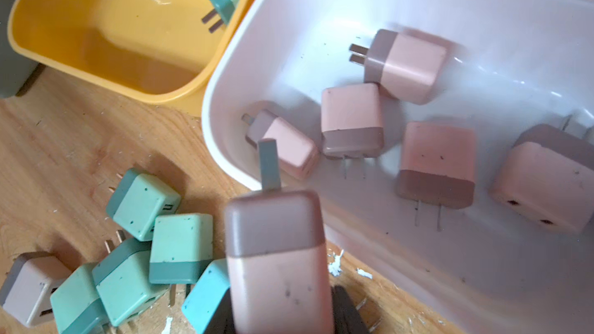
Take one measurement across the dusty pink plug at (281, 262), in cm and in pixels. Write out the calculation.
Real size: about 2.6 cm
Edges: (228, 268), (326, 258)
Size in pixels = sqrt((326 - 228)^2 + (268 - 258)^2) = 99 px
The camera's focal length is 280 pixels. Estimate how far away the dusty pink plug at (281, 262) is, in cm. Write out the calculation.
Distance = focal length * real size / size in pixels = 280 * 2.6 / 99 = 7.4 cm
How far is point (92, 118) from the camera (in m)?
0.30
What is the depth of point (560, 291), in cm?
16.2
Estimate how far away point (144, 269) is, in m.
0.21
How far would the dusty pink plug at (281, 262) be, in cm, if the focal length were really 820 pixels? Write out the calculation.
Distance = focal length * real size / size in pixels = 820 * 2.6 / 99 = 21.5 cm
